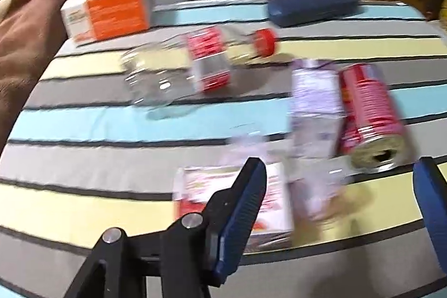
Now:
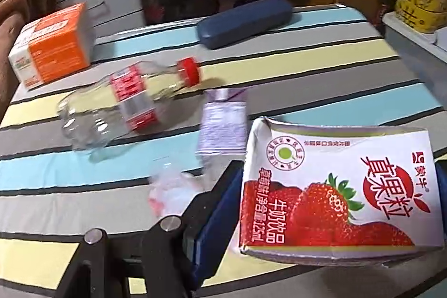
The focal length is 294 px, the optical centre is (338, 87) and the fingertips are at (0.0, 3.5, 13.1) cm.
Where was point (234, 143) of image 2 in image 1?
[328, 106]
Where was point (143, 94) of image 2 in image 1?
[220, 56]
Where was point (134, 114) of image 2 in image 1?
[209, 74]
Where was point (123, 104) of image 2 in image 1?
[197, 64]
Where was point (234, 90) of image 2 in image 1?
[319, 61]
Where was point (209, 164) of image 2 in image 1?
[298, 127]
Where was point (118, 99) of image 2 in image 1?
[194, 57]
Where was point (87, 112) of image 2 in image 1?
[148, 71]
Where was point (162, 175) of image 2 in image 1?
[236, 137]
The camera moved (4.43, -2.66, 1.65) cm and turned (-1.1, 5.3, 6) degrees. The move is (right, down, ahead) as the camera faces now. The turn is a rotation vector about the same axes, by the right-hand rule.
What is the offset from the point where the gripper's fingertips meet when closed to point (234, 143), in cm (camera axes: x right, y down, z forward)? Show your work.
In image 1: (328, 106)
Lens distortion: too large to triangulate
Estimated depth ≈ 19.4 cm
Right of the camera ≈ -7.3 cm
Down from the camera ≈ 3.9 cm
From the fingertips = (right, down, depth) − fingertips = (-7.3, 3.9, 19.4) − (0.0, 3.5, 13.1) = (-7.3, 0.4, 6.3) cm
Between the fingers? no
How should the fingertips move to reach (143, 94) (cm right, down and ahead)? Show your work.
In image 1: (220, 56)
Lens distortion: too large to triangulate
Estimated depth ≈ 21.9 cm
Right of the camera ≈ -17.4 cm
Down from the camera ≈ 0.6 cm
From the fingertips = (right, down, depth) − fingertips = (-17.4, 0.6, 21.9) − (0.0, 3.5, 13.1) = (-17.4, -2.9, 8.8) cm
Between the fingers? no
